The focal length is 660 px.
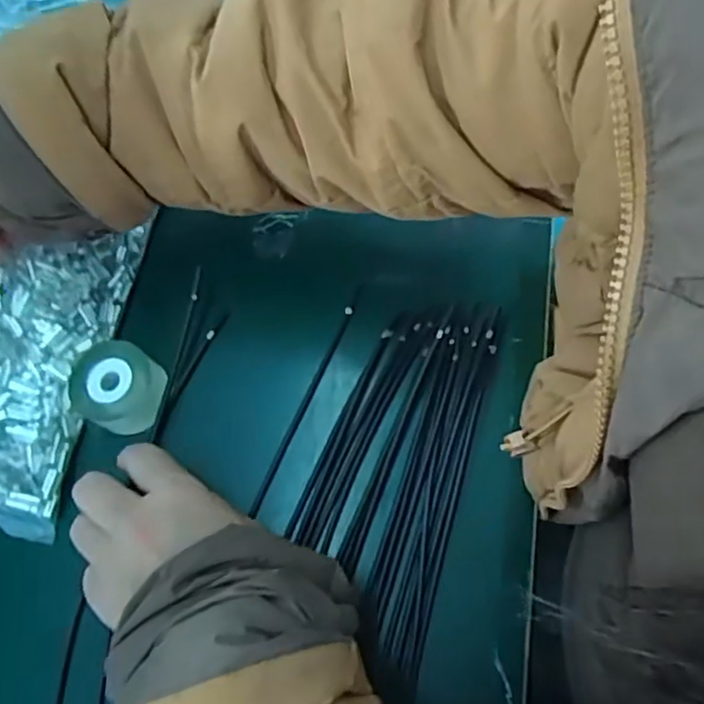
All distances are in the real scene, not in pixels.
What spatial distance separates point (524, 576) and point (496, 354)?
0.128 metres

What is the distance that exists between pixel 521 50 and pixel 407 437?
22.5cm

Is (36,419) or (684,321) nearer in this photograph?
(684,321)

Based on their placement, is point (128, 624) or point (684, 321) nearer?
point (684, 321)

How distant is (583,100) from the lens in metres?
0.232

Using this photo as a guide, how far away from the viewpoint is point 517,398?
1.300 feet

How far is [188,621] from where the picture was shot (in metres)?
0.262

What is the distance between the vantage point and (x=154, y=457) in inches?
13.30

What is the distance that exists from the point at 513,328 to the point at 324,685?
0.237 metres

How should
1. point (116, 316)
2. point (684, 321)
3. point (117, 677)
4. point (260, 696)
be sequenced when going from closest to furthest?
point (684, 321) → point (260, 696) → point (117, 677) → point (116, 316)

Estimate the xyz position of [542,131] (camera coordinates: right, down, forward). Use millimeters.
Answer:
(73, -84, 251)

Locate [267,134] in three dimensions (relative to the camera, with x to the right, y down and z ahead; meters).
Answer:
(-0.037, -0.095, 0.289)

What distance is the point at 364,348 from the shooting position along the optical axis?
409 mm

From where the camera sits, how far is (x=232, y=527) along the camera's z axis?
298mm

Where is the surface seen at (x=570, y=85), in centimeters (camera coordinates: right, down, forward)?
(7.7, -9.3, 23.0)

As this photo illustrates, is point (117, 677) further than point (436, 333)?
No

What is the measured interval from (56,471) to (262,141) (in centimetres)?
22.6

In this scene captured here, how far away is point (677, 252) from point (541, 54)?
96mm

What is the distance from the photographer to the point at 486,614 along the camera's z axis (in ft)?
1.156

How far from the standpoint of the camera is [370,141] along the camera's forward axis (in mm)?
276

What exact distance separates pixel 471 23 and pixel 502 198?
0.074m

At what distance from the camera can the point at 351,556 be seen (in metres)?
0.368

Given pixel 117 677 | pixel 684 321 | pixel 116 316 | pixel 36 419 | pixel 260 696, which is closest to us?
pixel 684 321
